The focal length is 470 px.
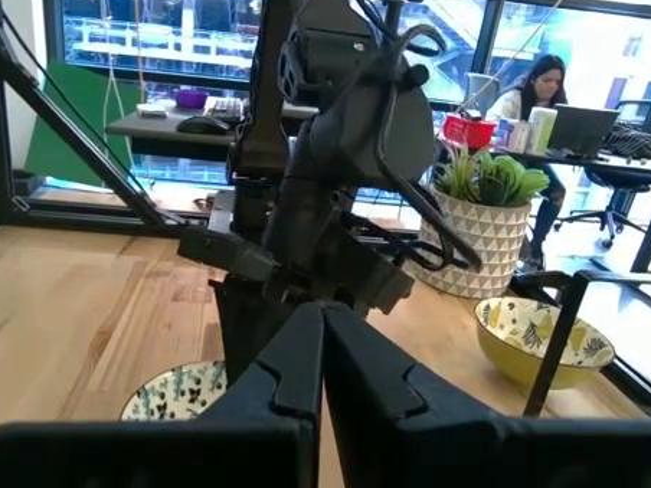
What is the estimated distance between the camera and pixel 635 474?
0.038 meters

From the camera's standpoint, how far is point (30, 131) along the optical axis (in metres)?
2.657

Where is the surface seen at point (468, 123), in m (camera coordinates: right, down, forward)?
(0.661, -0.565, 2.242)

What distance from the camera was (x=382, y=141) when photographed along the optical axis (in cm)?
25.9

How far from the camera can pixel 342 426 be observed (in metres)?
0.083

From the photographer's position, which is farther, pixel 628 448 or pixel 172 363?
pixel 172 363

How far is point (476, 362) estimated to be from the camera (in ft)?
1.624

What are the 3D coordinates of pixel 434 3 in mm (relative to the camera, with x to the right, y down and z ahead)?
(751, -1681, 3319)

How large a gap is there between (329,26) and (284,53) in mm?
38

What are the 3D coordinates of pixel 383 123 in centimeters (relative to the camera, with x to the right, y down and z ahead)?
(3.1, -6.7, 26.1)

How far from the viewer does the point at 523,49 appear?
130.97 inches

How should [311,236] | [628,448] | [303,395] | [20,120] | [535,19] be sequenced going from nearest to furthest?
[628,448], [303,395], [311,236], [20,120], [535,19]

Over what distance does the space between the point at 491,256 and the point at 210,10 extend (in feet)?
10.046

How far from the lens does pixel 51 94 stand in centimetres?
63.1

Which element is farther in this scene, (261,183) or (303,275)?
(261,183)

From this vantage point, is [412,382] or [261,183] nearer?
[412,382]

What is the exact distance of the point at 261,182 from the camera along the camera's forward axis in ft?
2.198

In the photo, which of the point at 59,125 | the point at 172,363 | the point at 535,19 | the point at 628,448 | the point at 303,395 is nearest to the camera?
the point at 628,448

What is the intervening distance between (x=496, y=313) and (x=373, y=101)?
0.326m

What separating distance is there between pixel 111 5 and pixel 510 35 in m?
2.772

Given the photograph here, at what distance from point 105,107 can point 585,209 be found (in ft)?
11.111

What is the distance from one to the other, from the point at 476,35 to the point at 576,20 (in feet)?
2.280

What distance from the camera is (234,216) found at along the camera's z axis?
703 millimetres
